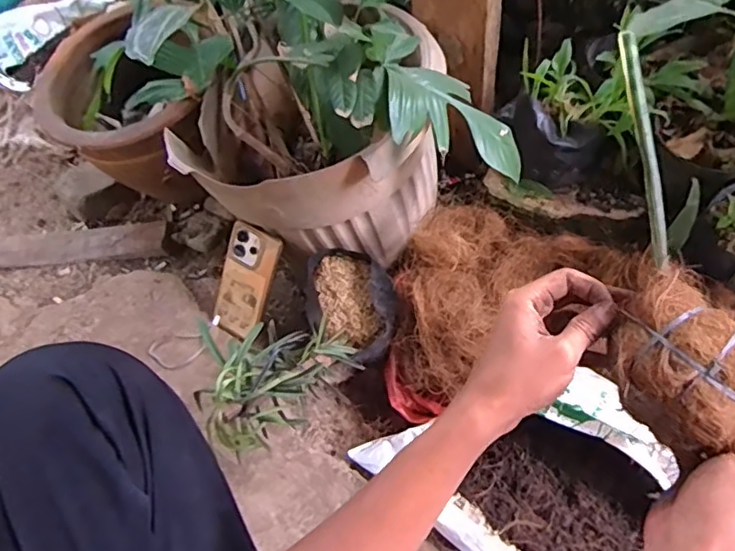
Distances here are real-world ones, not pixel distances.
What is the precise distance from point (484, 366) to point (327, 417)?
437 mm

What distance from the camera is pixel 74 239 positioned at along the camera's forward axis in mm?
996

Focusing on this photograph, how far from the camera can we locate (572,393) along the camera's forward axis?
657 millimetres

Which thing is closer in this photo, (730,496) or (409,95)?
(730,496)

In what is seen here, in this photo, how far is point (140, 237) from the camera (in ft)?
3.173

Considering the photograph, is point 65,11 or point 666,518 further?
point 65,11

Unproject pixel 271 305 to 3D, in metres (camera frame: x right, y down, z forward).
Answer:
(-0.149, 0.047, 0.907)

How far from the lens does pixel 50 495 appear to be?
0.371m

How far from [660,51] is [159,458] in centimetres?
87.4

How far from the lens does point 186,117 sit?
0.835 metres

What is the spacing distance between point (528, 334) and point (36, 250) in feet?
3.006

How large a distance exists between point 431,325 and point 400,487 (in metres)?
0.315

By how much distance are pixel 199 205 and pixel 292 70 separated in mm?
349

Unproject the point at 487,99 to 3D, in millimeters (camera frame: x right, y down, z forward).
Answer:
(185, -271, 880)

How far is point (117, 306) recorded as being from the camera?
0.886m

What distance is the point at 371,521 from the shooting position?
1.272 ft

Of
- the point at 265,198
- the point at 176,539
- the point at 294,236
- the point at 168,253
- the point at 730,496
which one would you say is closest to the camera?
the point at 730,496

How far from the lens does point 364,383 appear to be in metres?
0.812

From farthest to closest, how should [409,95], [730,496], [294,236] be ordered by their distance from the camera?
[294,236], [409,95], [730,496]

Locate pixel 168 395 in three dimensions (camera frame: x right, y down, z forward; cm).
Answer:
(-15.8, 9.6, 46.6)

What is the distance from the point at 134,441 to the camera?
0.411 m

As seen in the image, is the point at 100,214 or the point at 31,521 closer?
the point at 31,521

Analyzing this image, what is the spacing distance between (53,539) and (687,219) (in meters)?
0.700
